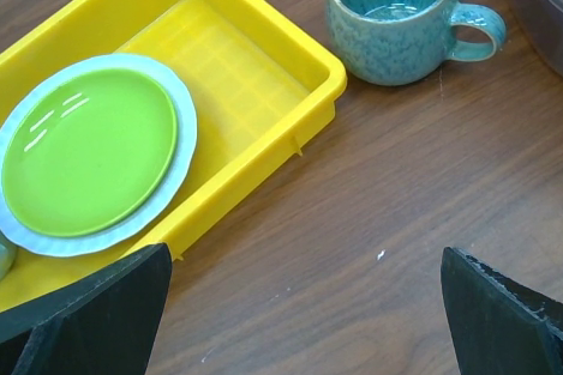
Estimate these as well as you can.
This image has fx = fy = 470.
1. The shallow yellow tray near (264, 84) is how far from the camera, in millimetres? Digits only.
419
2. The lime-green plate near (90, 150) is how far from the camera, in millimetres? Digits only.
378
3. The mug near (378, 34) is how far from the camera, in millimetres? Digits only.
332
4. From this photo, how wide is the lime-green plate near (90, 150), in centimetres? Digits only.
14.8
